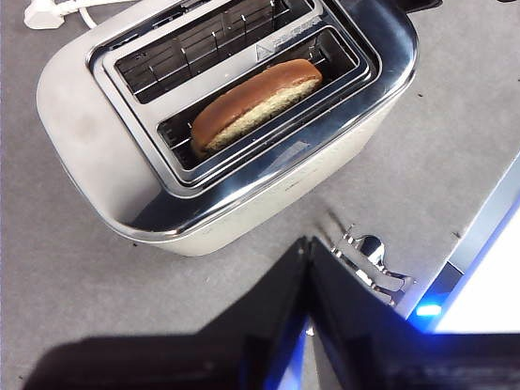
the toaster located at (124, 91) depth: 27.3 cm
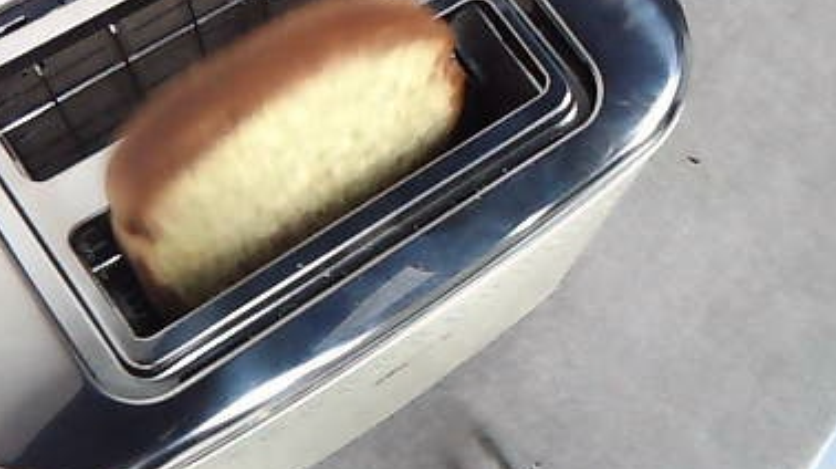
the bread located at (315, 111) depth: 26.3 cm
